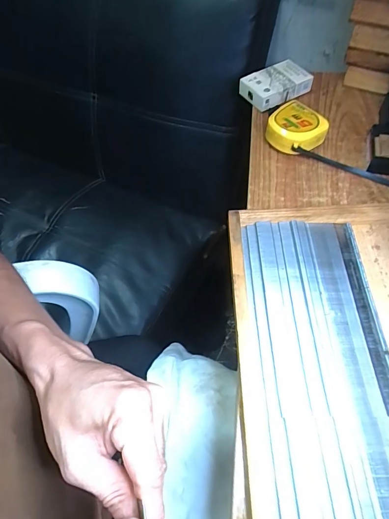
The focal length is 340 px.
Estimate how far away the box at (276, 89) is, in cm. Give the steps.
Edge pixels: (244, 98), (307, 71)
Actual size ≈ 9.8 cm
Size in pixels = √((307 − 244)² + (98 − 71)²) = 69 px
Depth = focal length × actual size / size in pixels = 340 × 9.8 / 69 = 48.3 cm
